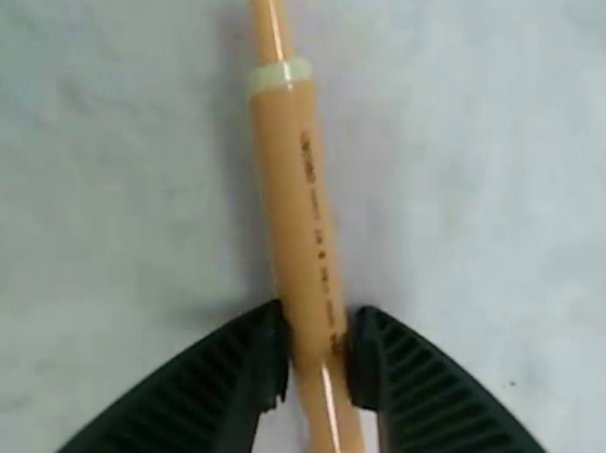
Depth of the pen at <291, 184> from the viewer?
It's roughly 122mm from the lens.
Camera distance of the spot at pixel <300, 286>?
Estimated at 127mm.
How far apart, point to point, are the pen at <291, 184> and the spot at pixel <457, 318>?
Roughly 42mm in a straight line.
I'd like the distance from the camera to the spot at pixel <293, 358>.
Looks like 128mm.
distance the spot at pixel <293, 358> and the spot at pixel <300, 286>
roughly 14mm
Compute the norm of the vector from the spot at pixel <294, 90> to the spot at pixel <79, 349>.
I'd say 65mm.
